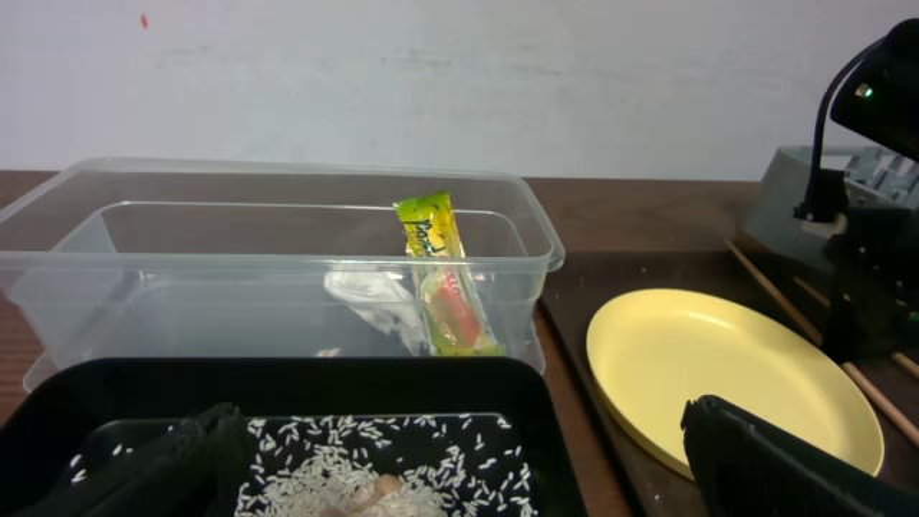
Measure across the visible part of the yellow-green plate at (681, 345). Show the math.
Physical size ≈ 17.5 cm
Opposite edges: (600, 385), (851, 381)
Apparent size = sqrt((851 - 600)^2 + (385 - 381)^2) = 251 px
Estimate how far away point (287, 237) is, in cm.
37.7
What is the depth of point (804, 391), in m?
0.333
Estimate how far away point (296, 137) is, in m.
0.556
